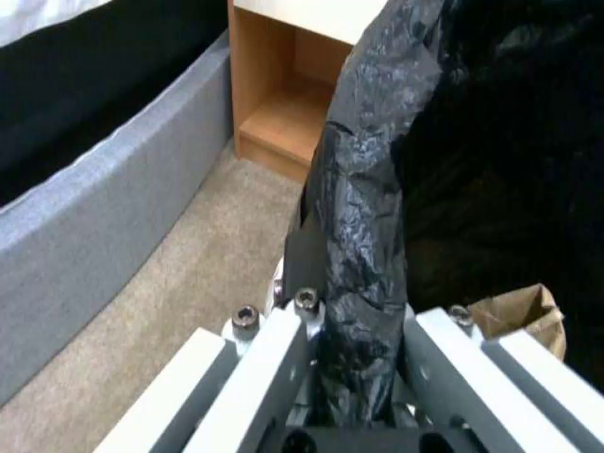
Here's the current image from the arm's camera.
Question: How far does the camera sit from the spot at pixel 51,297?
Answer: About 17.1 inches

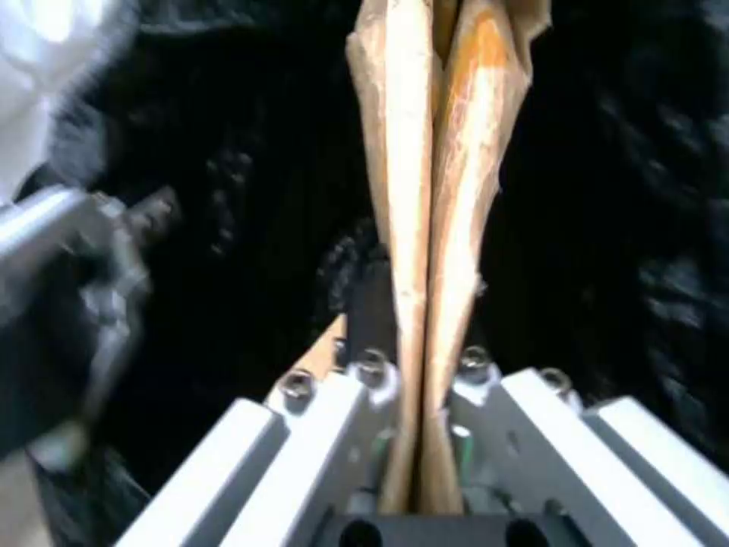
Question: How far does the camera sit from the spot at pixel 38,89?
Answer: About 15.5 inches

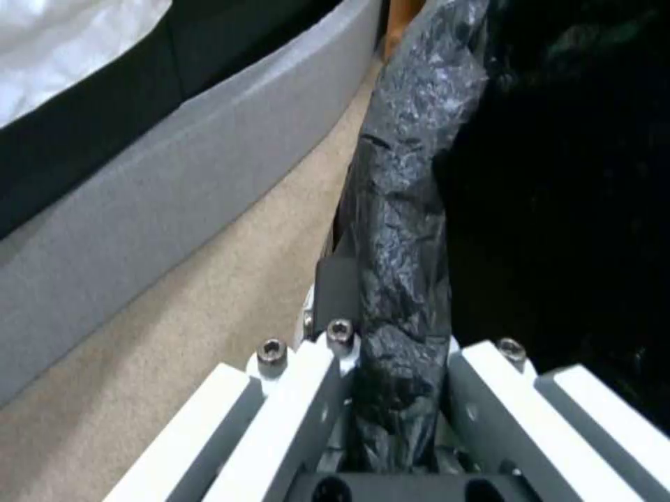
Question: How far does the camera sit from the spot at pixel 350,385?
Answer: About 3.8 inches

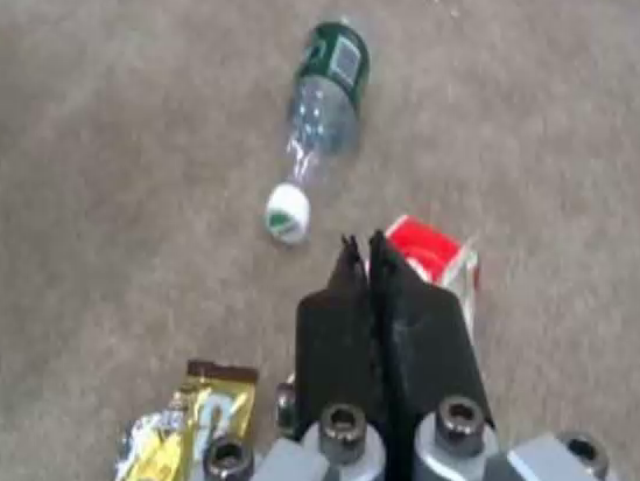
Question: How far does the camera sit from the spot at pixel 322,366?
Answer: About 4.2 inches

